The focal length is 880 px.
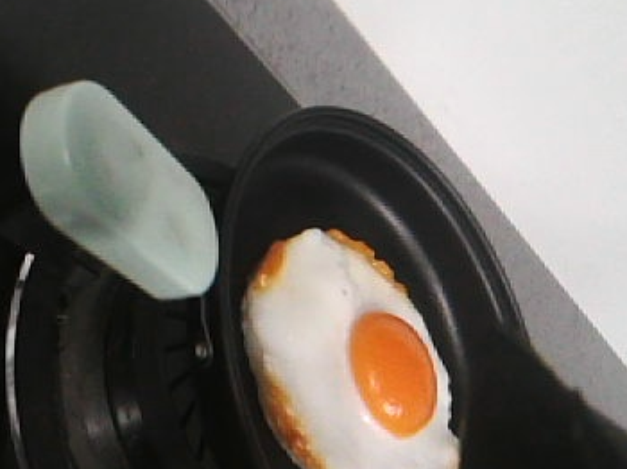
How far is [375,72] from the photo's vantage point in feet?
1.711

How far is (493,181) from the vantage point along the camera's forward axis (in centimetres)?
58.3

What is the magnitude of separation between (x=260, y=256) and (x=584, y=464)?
19.7 centimetres

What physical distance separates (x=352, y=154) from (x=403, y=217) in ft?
0.126

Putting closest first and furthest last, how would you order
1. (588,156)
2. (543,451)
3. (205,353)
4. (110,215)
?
(543,451) < (110,215) < (205,353) < (588,156)

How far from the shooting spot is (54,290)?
0.273 m

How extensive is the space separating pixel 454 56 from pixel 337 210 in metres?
0.232

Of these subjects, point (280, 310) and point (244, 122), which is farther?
point (244, 122)

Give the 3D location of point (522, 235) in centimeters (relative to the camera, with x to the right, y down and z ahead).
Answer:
(13.9, 0.0, 61.0)

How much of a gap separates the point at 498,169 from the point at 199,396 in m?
0.383

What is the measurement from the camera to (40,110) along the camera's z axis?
16.3 centimetres

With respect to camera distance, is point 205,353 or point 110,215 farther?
point 205,353

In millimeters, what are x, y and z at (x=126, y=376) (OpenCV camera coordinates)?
(-60, 46, 278)

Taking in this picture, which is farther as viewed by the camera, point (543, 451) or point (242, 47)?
point (242, 47)

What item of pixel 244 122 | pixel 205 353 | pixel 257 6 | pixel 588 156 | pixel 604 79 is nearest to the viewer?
pixel 205 353

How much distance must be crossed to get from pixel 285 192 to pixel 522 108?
0.277 meters

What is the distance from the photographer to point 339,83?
484 mm

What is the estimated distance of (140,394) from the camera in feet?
0.898

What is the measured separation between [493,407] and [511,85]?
0.440 meters

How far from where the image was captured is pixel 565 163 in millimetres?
558

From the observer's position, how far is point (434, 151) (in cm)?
55.0

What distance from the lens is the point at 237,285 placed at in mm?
269

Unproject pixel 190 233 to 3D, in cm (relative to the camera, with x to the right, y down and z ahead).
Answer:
(-2.8, 0.0, 19.9)
